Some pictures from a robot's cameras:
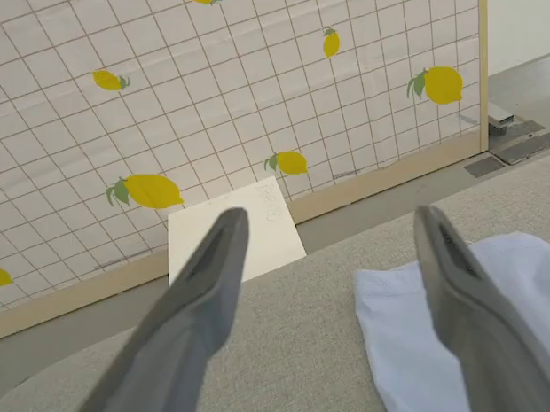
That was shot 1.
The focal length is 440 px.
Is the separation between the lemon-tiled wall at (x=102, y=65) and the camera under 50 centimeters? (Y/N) N
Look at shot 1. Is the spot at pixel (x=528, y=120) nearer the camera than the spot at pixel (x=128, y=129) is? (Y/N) N
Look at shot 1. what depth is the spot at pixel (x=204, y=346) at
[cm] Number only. 8
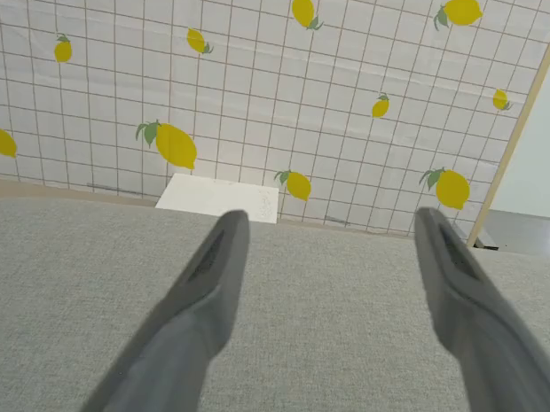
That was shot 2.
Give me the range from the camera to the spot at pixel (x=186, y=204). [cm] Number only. 84
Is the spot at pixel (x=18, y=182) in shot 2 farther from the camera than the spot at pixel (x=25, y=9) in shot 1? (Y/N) Y
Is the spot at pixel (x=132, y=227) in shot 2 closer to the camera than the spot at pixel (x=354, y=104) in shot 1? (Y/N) Y
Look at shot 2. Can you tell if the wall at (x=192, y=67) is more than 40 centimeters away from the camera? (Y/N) Y
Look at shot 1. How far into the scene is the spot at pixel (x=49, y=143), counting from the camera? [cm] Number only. 73
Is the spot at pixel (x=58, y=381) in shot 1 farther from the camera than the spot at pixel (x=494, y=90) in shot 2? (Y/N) N
